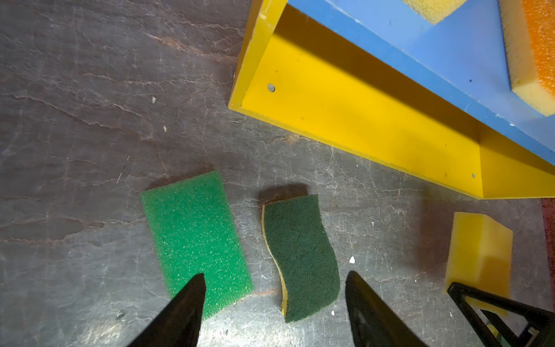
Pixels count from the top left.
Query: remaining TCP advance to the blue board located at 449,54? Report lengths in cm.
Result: The blue board located at 449,54: 10 cm.
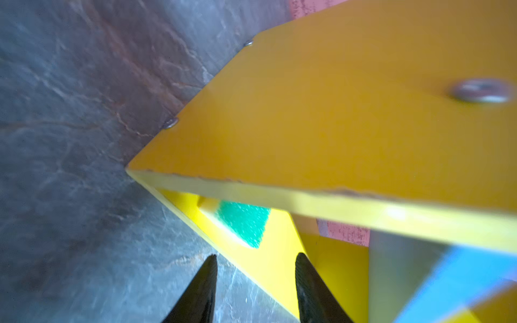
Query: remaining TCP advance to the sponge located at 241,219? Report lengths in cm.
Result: The sponge located at 241,219: 4 cm.
